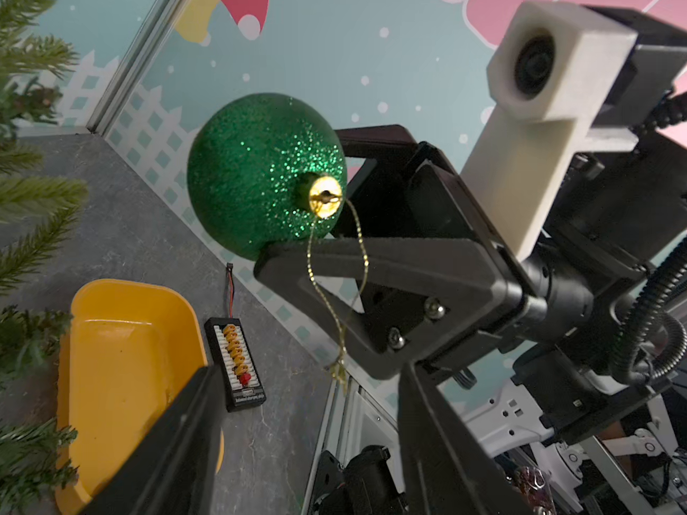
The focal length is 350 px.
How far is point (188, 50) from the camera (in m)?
0.728
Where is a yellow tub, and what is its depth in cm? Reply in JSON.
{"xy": [133, 353], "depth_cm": 48.7}
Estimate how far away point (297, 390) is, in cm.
67.2
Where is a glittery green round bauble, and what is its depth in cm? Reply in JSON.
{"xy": [267, 141], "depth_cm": 10.9}
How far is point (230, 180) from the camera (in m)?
0.109
